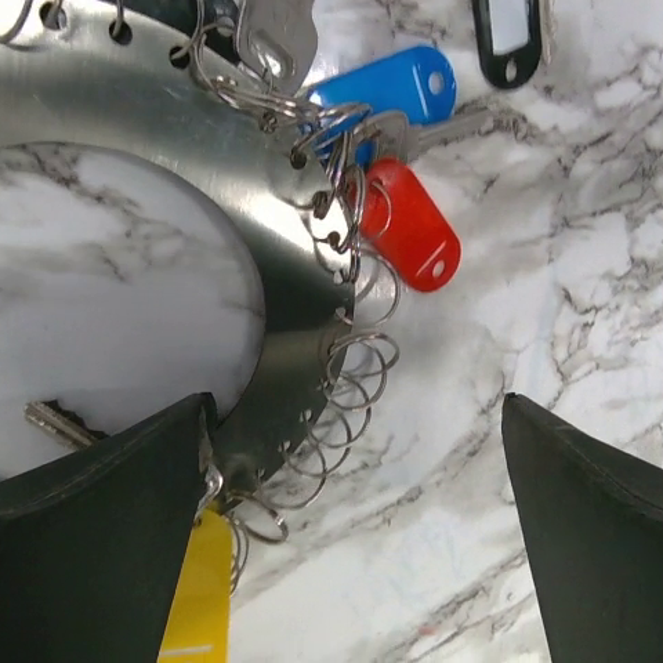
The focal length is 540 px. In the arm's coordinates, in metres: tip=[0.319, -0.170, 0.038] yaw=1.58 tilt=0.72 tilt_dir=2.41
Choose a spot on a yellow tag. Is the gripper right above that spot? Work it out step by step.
Yellow tag: pixel (200, 586)
Where the gripper would land: (323, 379)
Gap right in the picture: about -0.046 m
Gap up in the picture: about -0.045 m
Picture right, in the arm's axes = (cos(yaw), sin(yaw)) = (cos(1.58), sin(1.58)) = (-0.009, 1.000)
Picture up, in the arm's axes = (-sin(yaw), cos(yaw)) = (-1.000, -0.009)
Move = gap right * picture right + gap up * picture up = -0.046 * (-0.009, 1.000) + (-0.045) * (-1.000, -0.009) = (0.045, -0.046) m
Target = tip + move = (0.319, -0.170) + (0.045, -0.046) = (0.364, -0.216) m
Length of the move = sqrt(0.045^2 + (-0.046)^2) = 0.064 m
Lined up (within 0.02 m)? 0.064 >= 0.02, so no
